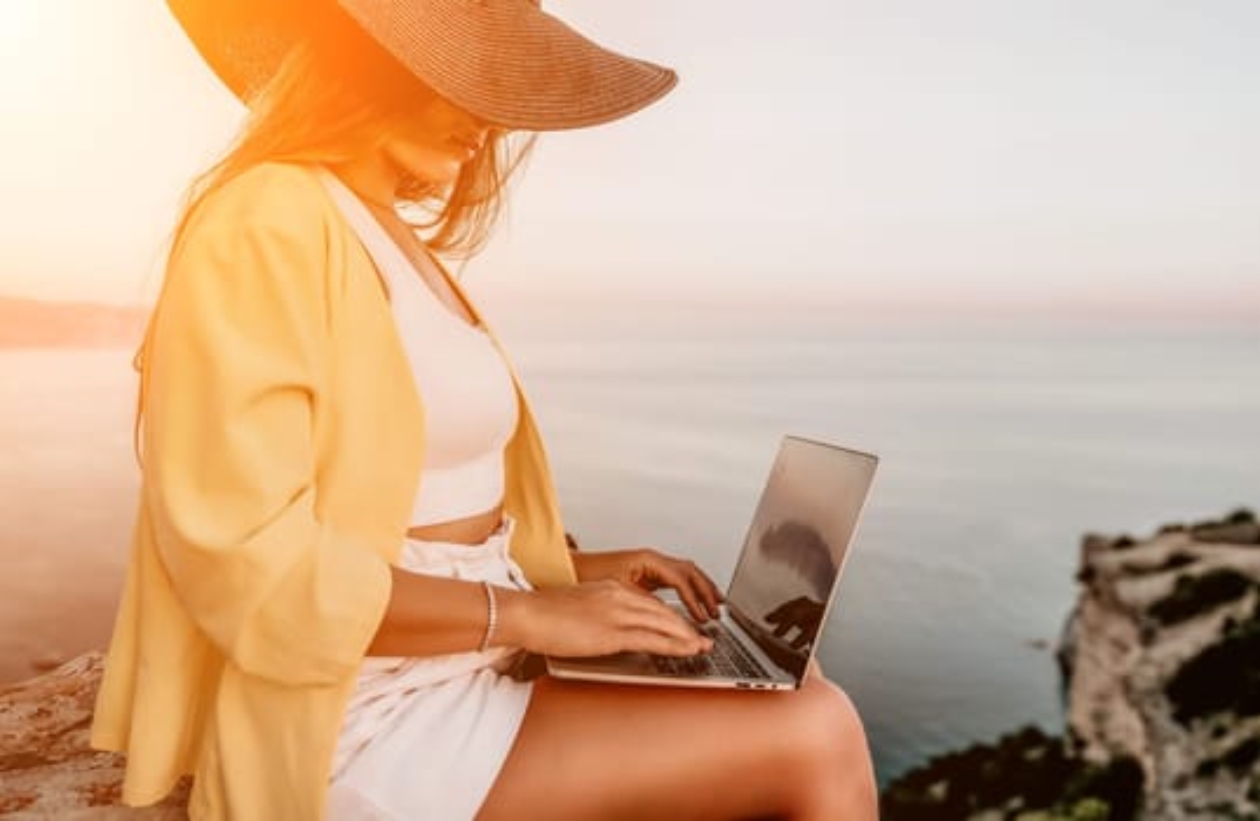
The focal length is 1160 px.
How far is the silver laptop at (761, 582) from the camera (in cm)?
111.8
